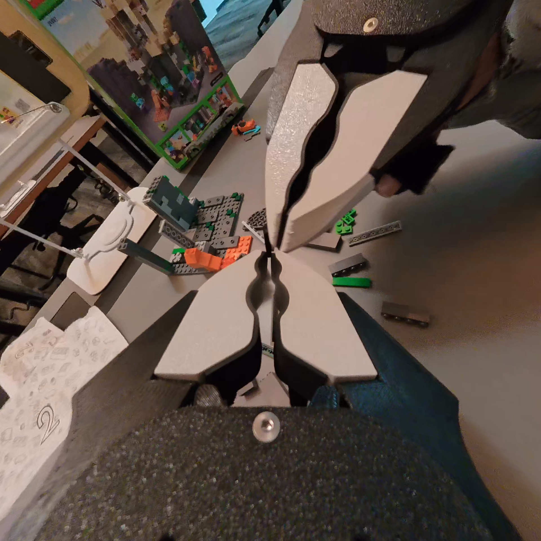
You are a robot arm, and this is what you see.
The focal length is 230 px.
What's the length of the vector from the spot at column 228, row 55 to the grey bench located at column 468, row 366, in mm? 4188 millimetres.
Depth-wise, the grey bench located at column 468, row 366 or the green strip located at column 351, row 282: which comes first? The grey bench.
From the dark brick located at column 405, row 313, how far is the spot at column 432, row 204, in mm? 111 millimetres.
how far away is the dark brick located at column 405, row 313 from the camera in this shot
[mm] 171 millimetres.
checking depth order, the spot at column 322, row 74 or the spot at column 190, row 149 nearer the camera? The spot at column 322, row 74.
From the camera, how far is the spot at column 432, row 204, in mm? 208 millimetres.
